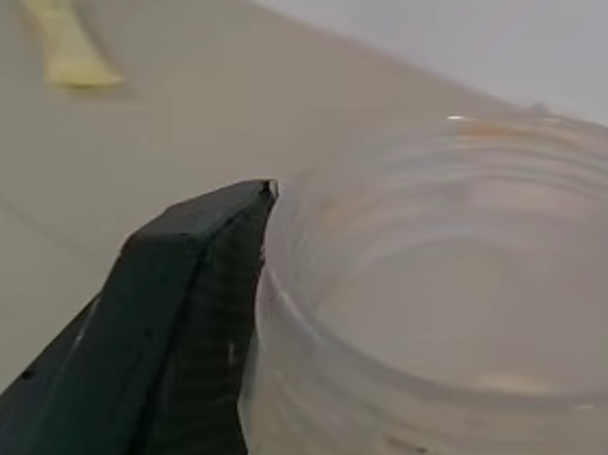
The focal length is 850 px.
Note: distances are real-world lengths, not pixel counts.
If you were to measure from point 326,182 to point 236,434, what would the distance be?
32mm

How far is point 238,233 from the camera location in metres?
0.082

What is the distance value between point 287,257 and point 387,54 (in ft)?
2.312

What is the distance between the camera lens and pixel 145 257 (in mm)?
78

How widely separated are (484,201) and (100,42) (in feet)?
2.129

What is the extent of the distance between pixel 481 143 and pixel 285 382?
44 millimetres

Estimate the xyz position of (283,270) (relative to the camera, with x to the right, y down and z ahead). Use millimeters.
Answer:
(-2, 4, 83)

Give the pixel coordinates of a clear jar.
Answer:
(512, 296)

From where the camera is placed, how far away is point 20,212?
474 mm

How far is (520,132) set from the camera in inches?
4.02

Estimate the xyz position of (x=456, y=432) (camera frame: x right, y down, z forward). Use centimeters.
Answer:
(1.2, 1.6, 6.6)

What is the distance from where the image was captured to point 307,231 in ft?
0.308

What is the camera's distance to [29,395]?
0.068m

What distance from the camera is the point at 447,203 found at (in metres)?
0.102

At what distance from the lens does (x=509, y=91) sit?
696 millimetres
